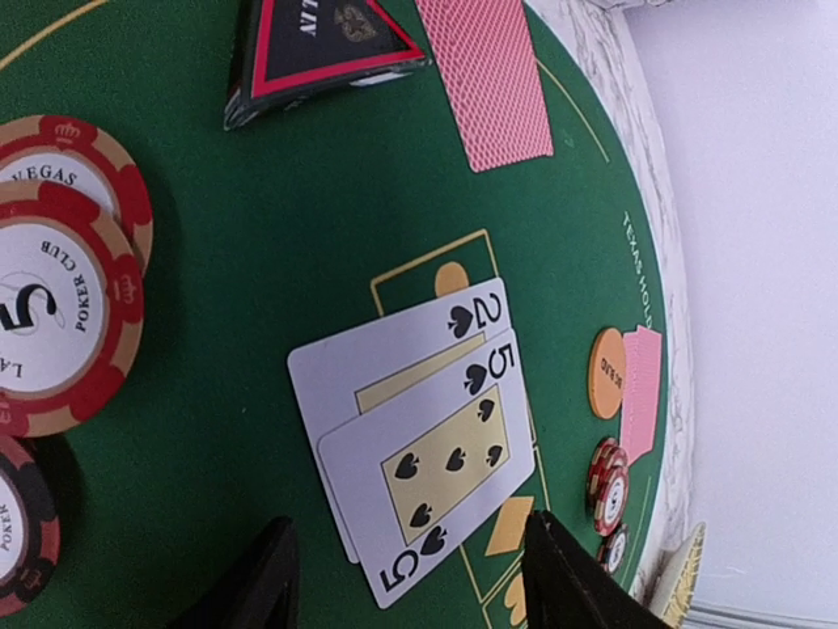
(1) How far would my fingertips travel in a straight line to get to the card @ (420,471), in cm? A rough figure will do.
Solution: 4 centimetres, roughly.
